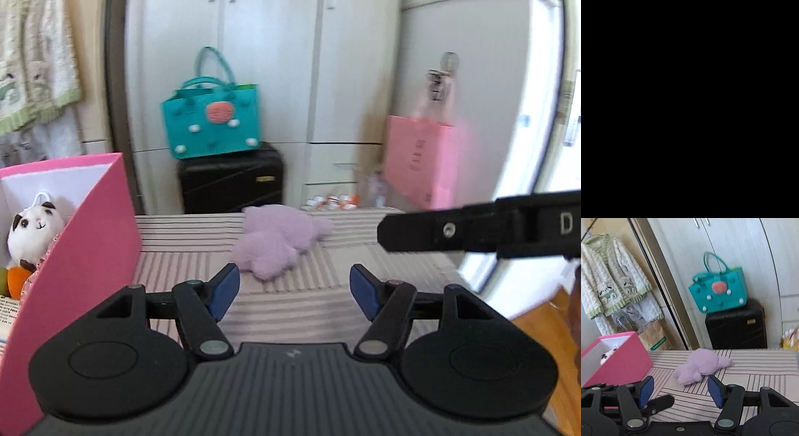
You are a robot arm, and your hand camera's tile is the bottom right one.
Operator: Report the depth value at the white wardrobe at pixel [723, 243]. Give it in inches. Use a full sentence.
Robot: The depth of the white wardrobe at pixel [723, 243] is 33.6 inches.
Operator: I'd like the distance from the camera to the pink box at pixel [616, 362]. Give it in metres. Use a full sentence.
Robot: Along the camera's viewing axis, the pink box at pixel [616, 362] is 0.306 metres out.
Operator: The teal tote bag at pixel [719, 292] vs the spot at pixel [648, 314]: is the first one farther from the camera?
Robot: No
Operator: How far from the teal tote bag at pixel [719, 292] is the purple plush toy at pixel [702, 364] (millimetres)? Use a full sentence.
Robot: The actual distance between the purple plush toy at pixel [702, 364] and the teal tote bag at pixel [719, 292] is close to 607 millimetres.
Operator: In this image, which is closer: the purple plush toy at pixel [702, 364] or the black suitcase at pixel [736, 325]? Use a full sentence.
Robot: Comparing the purple plush toy at pixel [702, 364] and the black suitcase at pixel [736, 325], the smaller distance from the camera belongs to the purple plush toy.
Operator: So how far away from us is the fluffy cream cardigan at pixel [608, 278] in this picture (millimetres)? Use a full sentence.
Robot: The camera sees the fluffy cream cardigan at pixel [608, 278] at a depth of 980 millimetres.
